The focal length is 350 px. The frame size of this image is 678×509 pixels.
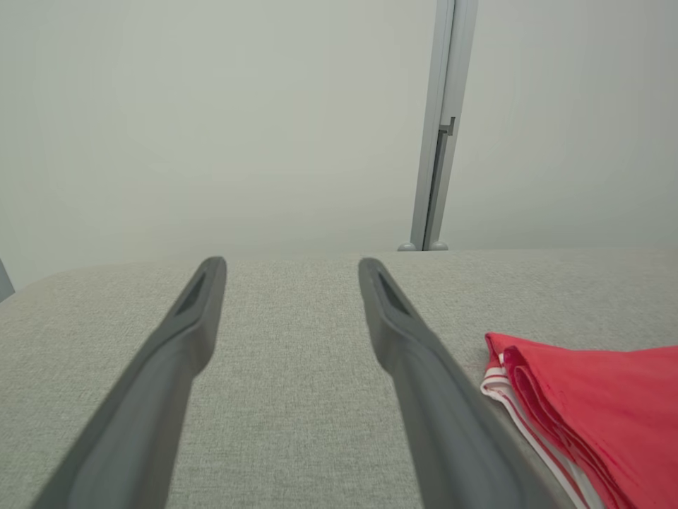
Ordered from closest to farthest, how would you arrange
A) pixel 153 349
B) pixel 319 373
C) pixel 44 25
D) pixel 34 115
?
pixel 153 349 < pixel 319 373 < pixel 44 25 < pixel 34 115

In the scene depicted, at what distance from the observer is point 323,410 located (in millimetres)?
241

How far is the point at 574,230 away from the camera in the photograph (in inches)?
32.37

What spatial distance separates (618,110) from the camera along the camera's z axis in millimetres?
703

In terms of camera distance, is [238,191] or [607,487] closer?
[607,487]

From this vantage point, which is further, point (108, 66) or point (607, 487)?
point (108, 66)

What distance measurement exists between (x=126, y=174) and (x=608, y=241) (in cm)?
108.8

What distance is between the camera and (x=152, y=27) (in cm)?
56.3

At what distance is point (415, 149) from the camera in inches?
27.87

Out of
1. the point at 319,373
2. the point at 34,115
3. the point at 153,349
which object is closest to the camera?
the point at 153,349

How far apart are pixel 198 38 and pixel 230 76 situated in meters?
0.08

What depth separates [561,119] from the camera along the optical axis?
27.73 inches

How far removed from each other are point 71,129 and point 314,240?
553 millimetres

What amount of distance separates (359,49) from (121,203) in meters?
0.58

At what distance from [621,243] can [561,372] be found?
0.80 m

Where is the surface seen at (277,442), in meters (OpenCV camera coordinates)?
(-0.039, 0.120, 0.219)

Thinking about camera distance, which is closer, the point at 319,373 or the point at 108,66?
the point at 319,373

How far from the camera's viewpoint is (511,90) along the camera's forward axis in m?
0.67

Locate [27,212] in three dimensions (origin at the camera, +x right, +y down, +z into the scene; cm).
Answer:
(-70.8, -9.5, 69.8)

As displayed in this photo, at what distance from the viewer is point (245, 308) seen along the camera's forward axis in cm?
34.8

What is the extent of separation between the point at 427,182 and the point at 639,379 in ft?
1.84

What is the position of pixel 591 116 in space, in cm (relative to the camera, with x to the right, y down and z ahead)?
(49.5, -27.1, 70.5)

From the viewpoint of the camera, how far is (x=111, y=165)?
2.190 ft
